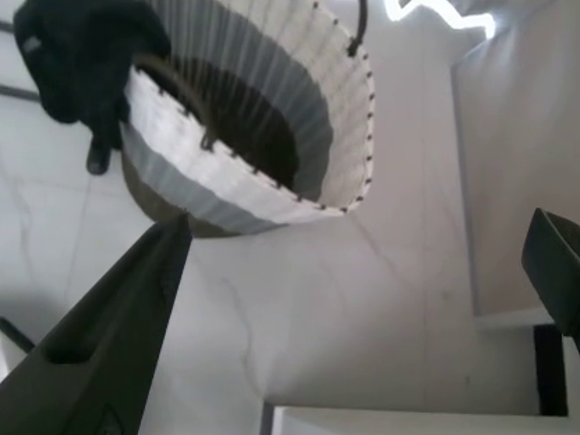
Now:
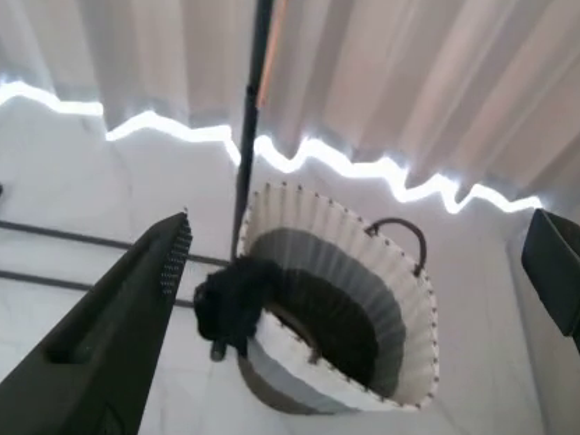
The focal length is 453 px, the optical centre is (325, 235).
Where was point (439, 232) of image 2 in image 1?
[378, 42]
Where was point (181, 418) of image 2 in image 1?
[52, 241]
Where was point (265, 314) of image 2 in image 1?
[136, 76]
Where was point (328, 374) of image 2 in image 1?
[229, 165]
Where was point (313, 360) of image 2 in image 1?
[207, 145]
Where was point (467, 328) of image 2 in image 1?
[401, 154]
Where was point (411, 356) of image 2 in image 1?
[339, 161]
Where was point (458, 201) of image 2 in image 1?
[401, 4]
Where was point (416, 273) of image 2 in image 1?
[351, 52]
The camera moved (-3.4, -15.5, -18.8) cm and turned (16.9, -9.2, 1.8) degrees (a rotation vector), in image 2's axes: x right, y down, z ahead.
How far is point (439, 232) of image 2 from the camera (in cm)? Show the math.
Match in image 1: (378, 42)
Lens distortion: small
With the camera's turn undone = (378, 42) rotated by (-16.9, 9.2, -1.8) degrees = (443, 180)
Disparity in y = 180 − 232 = -52 px
Pixels from centre = 180 − 235 = -55 px
Depth = (focal length × move down − pixels from centre × move ahead) / disparity = (453 × (-15.5) − (-55) × (-18.8)) / (-52) = (-7021.5 − 1034) / (-52) = -8055.5 / (-52) = 154.9 cm
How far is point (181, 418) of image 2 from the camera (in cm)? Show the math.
Match in image 1: (52, 241)
Lens distortion: small
With the camera's turn undone = (52, 241) rotated by (-16.9, 9.2, -1.8) degrees = (135, 381)
Disparity in x = 135 − 181 = -46 px
Pixels from centre = 135 − 325 = -190 px
Depth = (focal length × move right − pixels from centre × move ahead) / disparity = (453 × (-3.4) − (-190) × (-18.8)) / (-46) = (-1540.2 − 3572) / (-46) = -5112.2 / (-46) = 111.1 cm
